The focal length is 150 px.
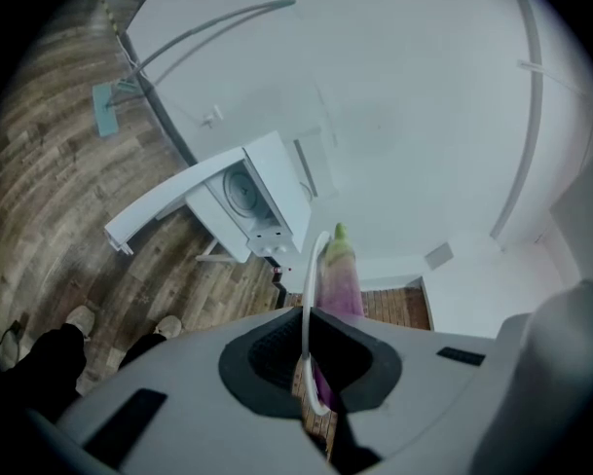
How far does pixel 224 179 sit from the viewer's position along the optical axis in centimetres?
53.1

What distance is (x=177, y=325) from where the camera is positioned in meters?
0.62

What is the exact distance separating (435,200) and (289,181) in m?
0.82

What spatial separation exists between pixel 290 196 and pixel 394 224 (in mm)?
690

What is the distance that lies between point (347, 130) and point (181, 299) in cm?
118.1

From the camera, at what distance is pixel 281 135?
57.4 centimetres

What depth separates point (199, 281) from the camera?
0.80 m

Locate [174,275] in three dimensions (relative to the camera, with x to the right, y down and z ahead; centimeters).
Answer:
(-67.0, 21.1, 66.8)

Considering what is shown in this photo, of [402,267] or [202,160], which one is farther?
[402,267]

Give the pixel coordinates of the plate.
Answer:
(307,309)

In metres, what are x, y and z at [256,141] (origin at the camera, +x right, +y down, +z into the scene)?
(-0.124, -0.293, 0.395)

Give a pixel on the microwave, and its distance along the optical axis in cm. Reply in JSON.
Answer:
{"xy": [250, 199], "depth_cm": 65.2}

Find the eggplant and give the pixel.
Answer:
(338, 275)

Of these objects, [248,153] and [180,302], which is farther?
[180,302]

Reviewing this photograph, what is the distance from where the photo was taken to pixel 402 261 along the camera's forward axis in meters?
1.03

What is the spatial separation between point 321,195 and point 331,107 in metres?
0.41

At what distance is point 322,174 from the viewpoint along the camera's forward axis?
66.0 cm

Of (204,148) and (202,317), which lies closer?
(204,148)

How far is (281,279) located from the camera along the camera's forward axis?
1.44 meters

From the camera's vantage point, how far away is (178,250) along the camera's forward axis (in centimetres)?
70.8
